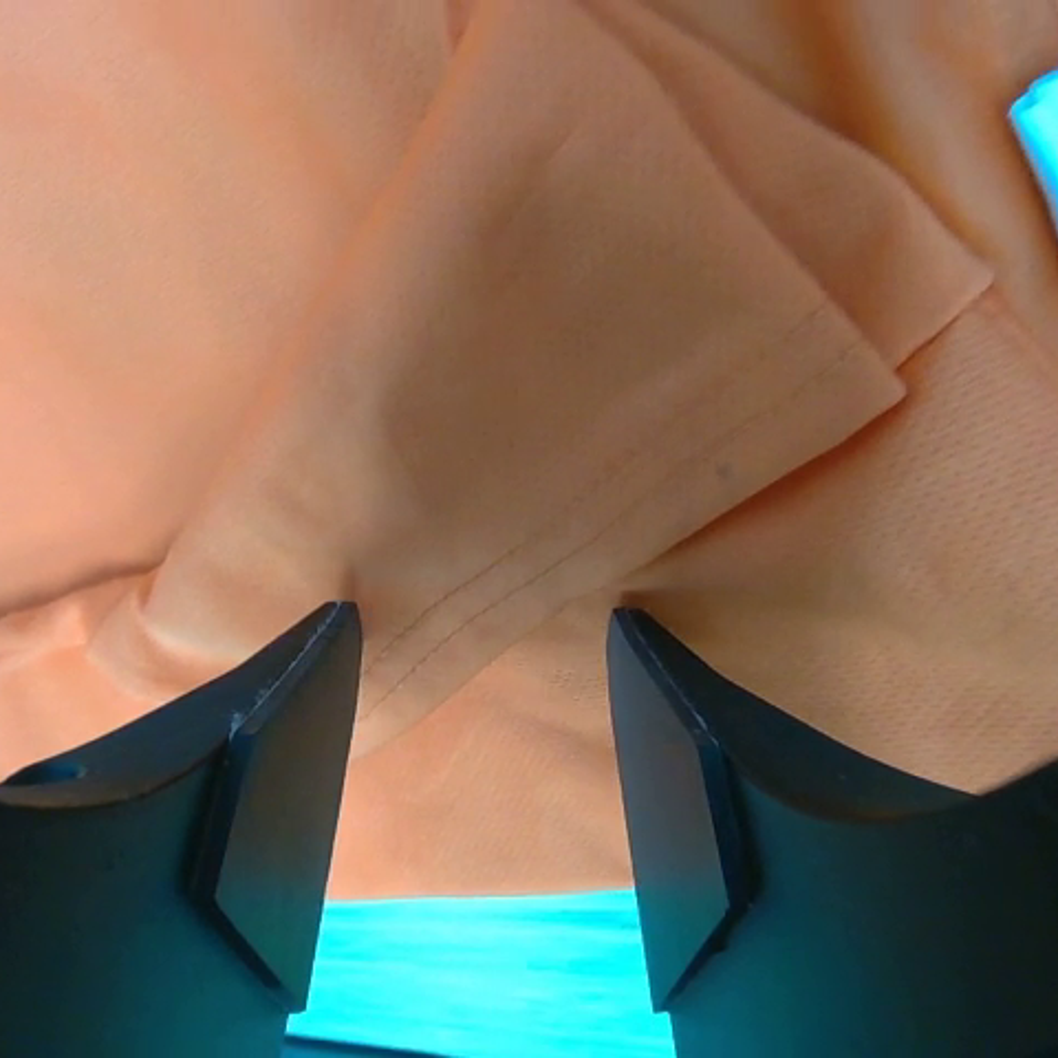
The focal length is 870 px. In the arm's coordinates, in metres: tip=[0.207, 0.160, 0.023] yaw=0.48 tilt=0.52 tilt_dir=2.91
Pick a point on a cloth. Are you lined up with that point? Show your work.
Cloth: at (488, 320)
Going straight down, the gripper lands at: (478, 631)
Error right in the picture ≈ 0.002 m
Error up in the picture ≈ 0.055 m
Picture right, in the arm's axes = (cos(yaw), sin(yaw)) = (cos(0.48), sin(0.48)) = (0.887, 0.462)
Picture up, in the arm's axes = (-sin(yaw), cos(yaw)) = (-0.462, 0.887)
Move = error right * picture right + error up * picture up = 0.002 * (0.887, 0.462) + 0.055 * (-0.462, 0.887) = (-0.024, 0.050) m
Target = tip + move = (0.207, 0.160) + (-0.024, 0.050) = (0.183, 0.210) m
Length of the move = sqrt((-0.024)^2 + 0.050^2) = 0.055 m
Lined up (within 0.02 m)? 0.055 >= 0.02, so no
